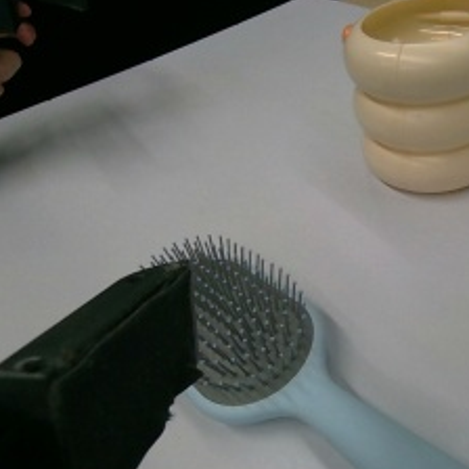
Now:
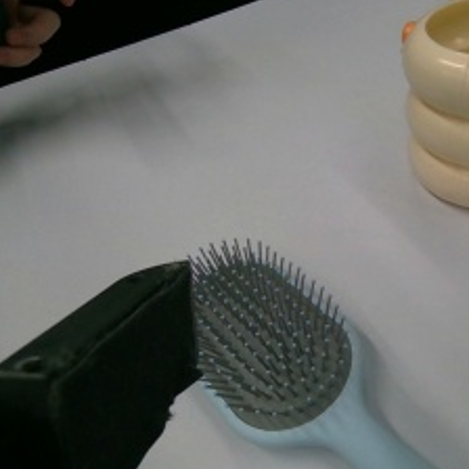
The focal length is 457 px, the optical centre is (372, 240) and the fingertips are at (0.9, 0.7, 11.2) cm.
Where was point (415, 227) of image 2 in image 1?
[372, 215]
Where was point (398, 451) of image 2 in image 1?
[364, 414]
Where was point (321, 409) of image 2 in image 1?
[285, 380]
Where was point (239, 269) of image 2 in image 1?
[201, 260]
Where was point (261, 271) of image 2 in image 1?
[222, 259]
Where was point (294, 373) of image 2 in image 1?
[257, 349]
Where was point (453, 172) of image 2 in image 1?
[402, 159]
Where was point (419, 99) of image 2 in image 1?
[363, 93]
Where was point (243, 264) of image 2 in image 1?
[205, 256]
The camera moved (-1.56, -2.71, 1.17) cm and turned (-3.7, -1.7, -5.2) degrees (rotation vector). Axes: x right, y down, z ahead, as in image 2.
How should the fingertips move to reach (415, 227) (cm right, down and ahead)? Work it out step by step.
Match in image 1: (372, 215)
Lens distortion: small
Without the rotation = (372, 215) rotated by (3.7, 1.7, 5.2) degrees = (389, 186)
Parallax in y = 186 - 227 = -41 px
Pixels from centre = 186 - 240 = -54 px
Depth = (focal length * move down - pixels from centre * move ahead) / parallax = (457 * (-2.71) - (-54) * 1.17) / (-41) = (-1238.47 - (-63.18)) / (-41) = -1175.29 / (-41) = 28.7 cm
Right of the camera = (x - centre x) * depth / focal length = (415 - 372) * 28.7 / 457 = 2.7 cm
Down from the camera = (y - centre y) * depth / focal length = (227 - 240) * 28.7 / 457 = -0.8 cm
Offset = (right, down, depth) - fingertips = (2.7, -0.8, 28.7) - (0.9, 0.7, 11.2) = (1.8, -1.5, 17.5) cm
Is that point where the fingertips would close? no
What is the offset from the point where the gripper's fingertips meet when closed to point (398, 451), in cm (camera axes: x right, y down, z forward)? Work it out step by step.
Match in image 1: (364, 414)
Lens distortion: small
Without the rotation = (364, 414) rotated by (3.7, 1.7, 5.2) degrees = (364, 380)
Parallax in y = 380 - 451 = -71 px
Pixels from centre = 380 - 240 = 140 px
Depth = (focal length * move down - pixels from centre * move ahead) / parallax = (457 * (-2.71) - 140 * 1.17) / (-71) = (-1238.47 - 163.8) / (-71) = -1402.27 / (-71) = 19.8 cm
Right of the camera = (x - centre x) * depth / focal length = (398 - 372) * 19.8 / 457 = 1.1 cm
Down from the camera = (y - centre y) * depth / focal length = (451 - 240) * 19.8 / 457 = 9.1 cm
Offset = (right, down, depth) - fingertips = (1.1, 9.1, 19.8) - (0.9, 0.7, 11.2) = (0.2, 8.4, 8.6) cm
Is that point where the fingertips would close? no
